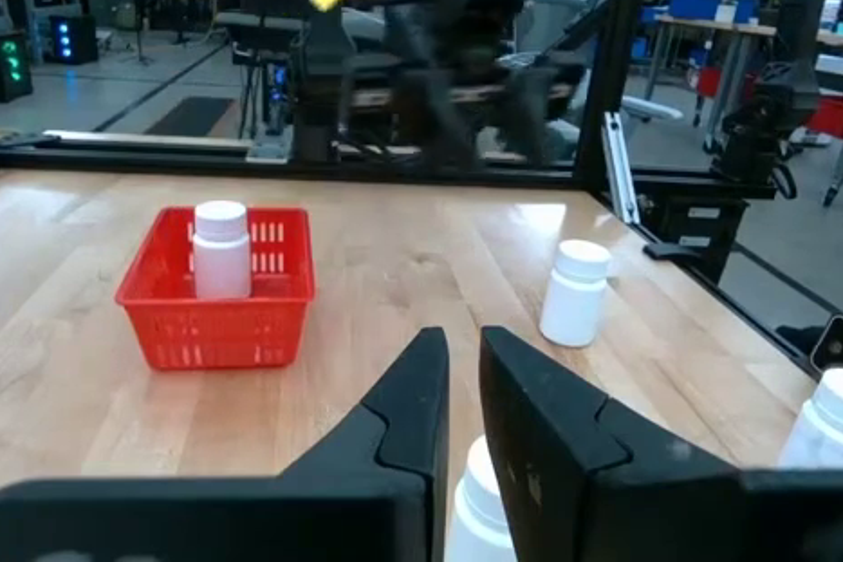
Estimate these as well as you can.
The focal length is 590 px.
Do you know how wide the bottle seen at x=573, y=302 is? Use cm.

Around 3.7 cm across.

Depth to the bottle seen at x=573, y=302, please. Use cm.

Estimated at 41.5 cm.

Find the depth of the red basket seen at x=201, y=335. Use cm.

Maybe 35.3 cm.

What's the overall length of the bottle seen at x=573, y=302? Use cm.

Roughly 7.7 cm.

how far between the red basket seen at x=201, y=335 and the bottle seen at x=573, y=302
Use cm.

About 25.1 cm, straight-line.

